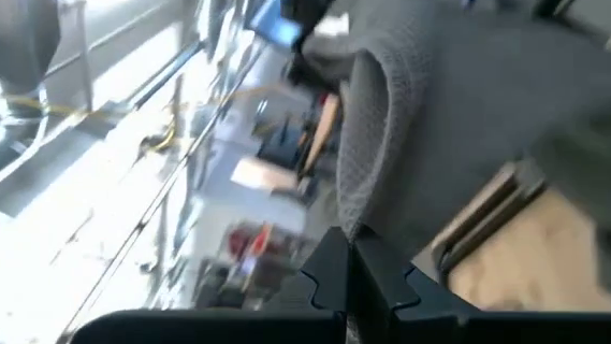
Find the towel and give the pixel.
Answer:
(390, 124)

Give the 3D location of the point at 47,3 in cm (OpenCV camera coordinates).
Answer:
(-146.2, -95.4, 203.1)

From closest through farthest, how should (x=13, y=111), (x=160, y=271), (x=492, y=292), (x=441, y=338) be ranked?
(x=441, y=338) < (x=492, y=292) < (x=13, y=111) < (x=160, y=271)

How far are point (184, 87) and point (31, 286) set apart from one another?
8.875ft

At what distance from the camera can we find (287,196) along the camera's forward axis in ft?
15.552

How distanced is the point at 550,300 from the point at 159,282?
179.38 inches

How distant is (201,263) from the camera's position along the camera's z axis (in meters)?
4.447

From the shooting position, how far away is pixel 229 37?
459.4 cm

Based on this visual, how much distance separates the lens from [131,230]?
417.0 centimetres

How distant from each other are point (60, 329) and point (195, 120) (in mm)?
2709

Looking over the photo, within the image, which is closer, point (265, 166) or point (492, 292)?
point (492, 292)

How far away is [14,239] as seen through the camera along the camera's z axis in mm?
2856

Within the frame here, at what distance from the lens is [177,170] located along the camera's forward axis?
14.680 ft

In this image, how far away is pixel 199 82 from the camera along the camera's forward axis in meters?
4.614

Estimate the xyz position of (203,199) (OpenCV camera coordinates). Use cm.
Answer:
(-133.1, 36.1, 459.4)

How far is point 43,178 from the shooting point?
304.3 centimetres

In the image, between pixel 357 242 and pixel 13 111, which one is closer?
pixel 357 242

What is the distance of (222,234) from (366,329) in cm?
466.0
